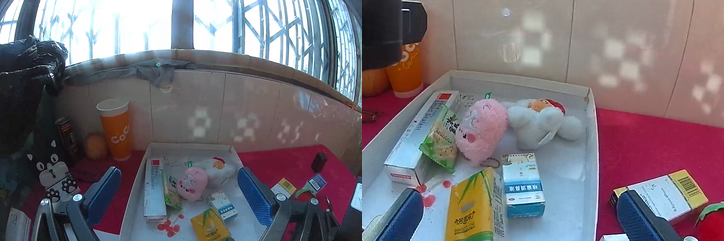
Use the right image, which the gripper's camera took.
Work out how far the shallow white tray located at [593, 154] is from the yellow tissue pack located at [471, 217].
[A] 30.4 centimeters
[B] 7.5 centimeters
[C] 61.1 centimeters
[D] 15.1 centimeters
[D]
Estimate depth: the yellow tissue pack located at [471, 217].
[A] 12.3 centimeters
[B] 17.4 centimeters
[B]
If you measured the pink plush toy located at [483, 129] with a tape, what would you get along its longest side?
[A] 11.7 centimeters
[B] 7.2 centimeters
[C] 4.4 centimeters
[B]
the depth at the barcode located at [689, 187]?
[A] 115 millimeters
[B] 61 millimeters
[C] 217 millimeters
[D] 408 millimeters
[C]
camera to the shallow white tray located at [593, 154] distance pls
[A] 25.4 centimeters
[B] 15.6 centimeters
[A]
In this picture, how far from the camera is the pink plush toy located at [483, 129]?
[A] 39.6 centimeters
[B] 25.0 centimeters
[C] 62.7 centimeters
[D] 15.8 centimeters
[B]
